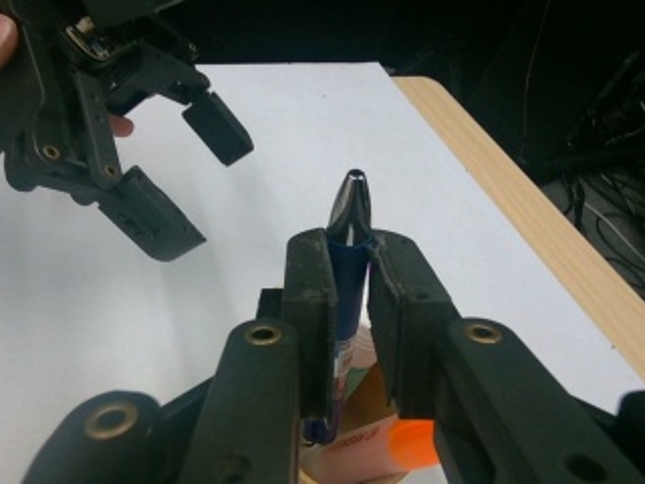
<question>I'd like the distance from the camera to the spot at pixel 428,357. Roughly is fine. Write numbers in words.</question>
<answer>eight centimetres</answer>
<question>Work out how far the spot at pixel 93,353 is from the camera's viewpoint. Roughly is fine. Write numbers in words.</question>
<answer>twenty-four centimetres</answer>
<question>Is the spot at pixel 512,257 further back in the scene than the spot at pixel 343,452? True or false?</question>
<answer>true</answer>
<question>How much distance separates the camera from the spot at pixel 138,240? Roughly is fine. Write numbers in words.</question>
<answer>seventeen centimetres</answer>
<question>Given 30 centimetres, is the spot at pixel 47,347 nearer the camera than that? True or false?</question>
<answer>true</answer>
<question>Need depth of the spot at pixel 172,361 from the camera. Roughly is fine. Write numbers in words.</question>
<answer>twenty-five centimetres</answer>
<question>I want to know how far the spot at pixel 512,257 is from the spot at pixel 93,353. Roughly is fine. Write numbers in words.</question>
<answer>thirty-two centimetres</answer>
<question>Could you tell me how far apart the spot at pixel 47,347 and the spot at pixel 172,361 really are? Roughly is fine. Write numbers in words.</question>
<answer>seven centimetres</answer>
